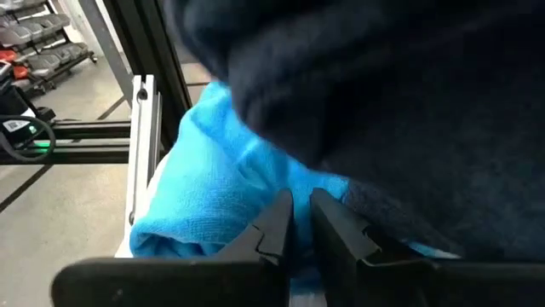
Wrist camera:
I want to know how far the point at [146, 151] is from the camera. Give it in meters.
0.246 m
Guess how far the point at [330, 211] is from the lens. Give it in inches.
3.2 in
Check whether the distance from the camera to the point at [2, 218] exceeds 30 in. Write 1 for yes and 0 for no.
1
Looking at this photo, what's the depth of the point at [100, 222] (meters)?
1.322 m
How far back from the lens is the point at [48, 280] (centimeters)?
109.4 cm
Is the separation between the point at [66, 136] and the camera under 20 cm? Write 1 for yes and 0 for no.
0
